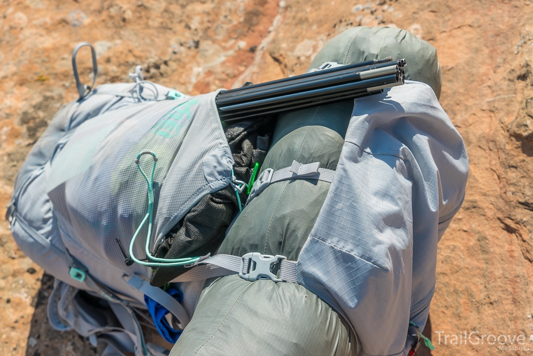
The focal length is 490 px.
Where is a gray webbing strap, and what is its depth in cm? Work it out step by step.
Position in the image: (240, 268)
Edge pixels: (171, 281), (295, 266)
Span in pixels = √((295 − 171)² + (281 − 266)²) = 125 px
Actual span ≈ 12.4 cm
Distance from the camera = focal length × actual span ÷ span in pixels = 490 × 12.4 ÷ 125 = 48.6 cm
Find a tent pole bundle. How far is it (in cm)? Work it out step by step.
Position in the image: (312, 89)
Edge pixels: (217, 107), (403, 70)
Span in pixels = √((403 − 217)² + (107 − 70)²) = 190 px
Actual span ≈ 20.4 cm
Distance from the camera = focal length × actual span ÷ span in pixels = 490 × 20.4 ÷ 190 = 52.6 cm
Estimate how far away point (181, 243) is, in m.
0.51
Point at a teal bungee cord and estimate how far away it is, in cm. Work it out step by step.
Position in the image: (150, 224)
Edge pixels: (140, 152), (160, 266)
Span in pixels = √((160 − 140)² + (266 − 152)²) = 116 px
Actual span ≈ 12.0 cm
Distance from the camera = focal length × actual span ÷ span in pixels = 490 × 12.0 ÷ 116 = 50.7 cm
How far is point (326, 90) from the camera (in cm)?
51.1
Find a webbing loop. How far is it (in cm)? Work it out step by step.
Position in the image: (74, 68)
Edge pixels: (84, 42), (84, 97)
Span in pixels = 97 − 42 = 55 px
Actual span ≈ 8.4 cm
Distance from the camera = focal length × actual span ÷ span in pixels = 490 × 8.4 ÷ 55 = 74.8 cm
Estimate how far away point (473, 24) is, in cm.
78.5
